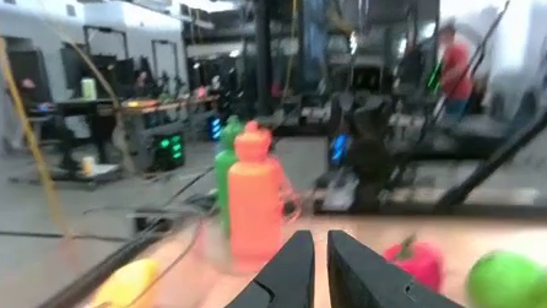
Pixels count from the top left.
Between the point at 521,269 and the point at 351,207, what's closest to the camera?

The point at 521,269

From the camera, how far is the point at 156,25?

Approximately 541.7 cm

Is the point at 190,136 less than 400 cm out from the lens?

No

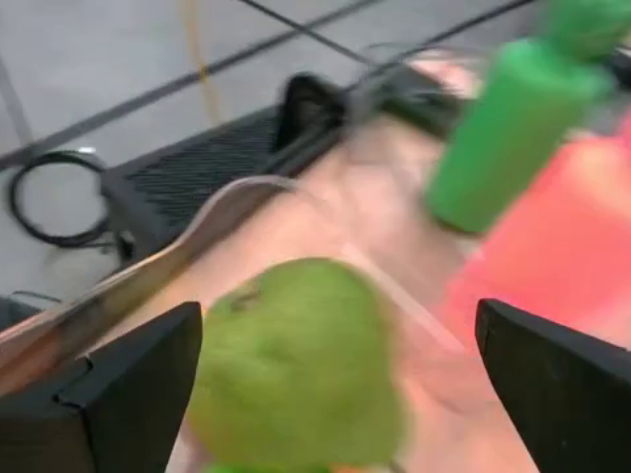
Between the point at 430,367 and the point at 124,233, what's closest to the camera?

The point at 430,367

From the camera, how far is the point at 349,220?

Approximately 33.6 cm

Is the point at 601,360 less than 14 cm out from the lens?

Yes

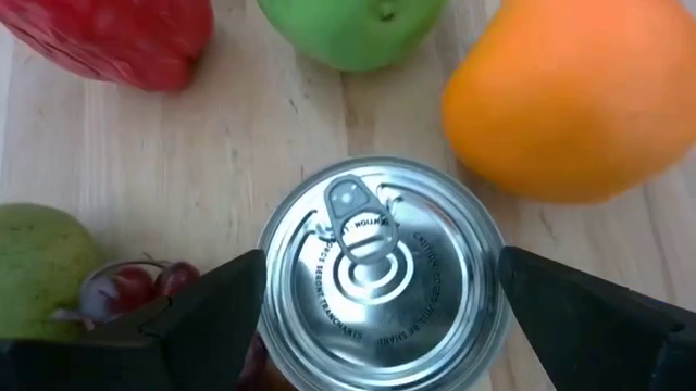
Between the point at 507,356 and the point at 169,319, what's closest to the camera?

The point at 169,319

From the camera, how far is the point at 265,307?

Approximately 11.3 cm

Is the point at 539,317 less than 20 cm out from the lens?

Yes

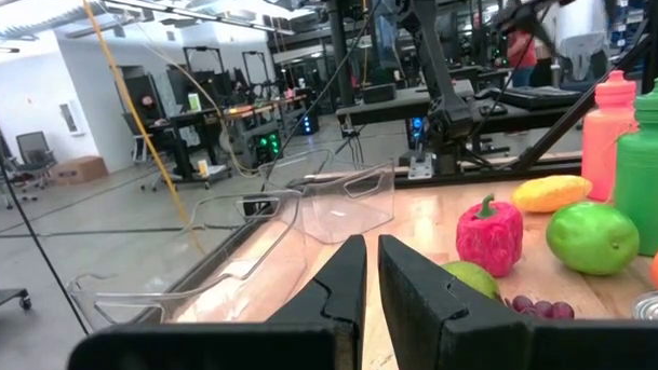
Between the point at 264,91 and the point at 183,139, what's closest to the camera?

The point at 183,139

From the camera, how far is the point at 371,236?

Approximately 56.1 cm

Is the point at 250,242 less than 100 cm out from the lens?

Yes

